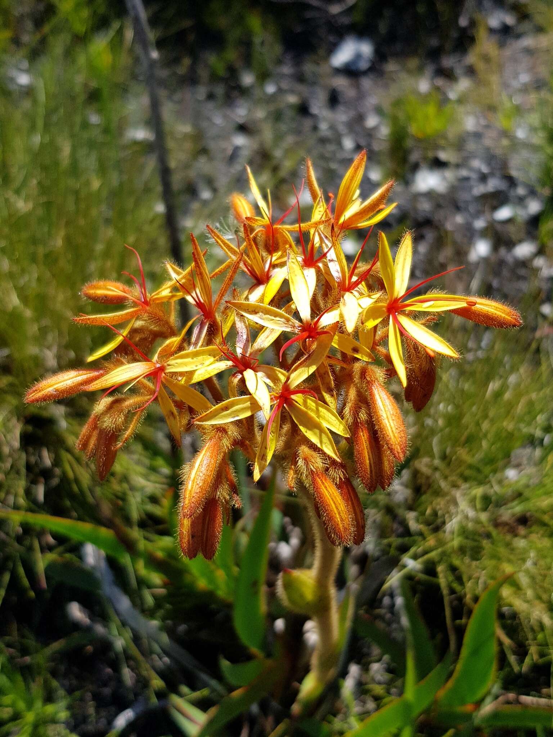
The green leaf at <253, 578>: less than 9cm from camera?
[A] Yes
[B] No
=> [B] No
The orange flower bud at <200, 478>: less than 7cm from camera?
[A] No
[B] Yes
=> [A] No
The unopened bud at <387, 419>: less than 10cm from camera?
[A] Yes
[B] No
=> [B] No
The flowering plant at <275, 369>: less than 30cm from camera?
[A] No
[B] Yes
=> [B] Yes
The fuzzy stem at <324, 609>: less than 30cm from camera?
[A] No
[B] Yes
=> [B] Yes
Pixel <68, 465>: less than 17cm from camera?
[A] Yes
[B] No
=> [B] No
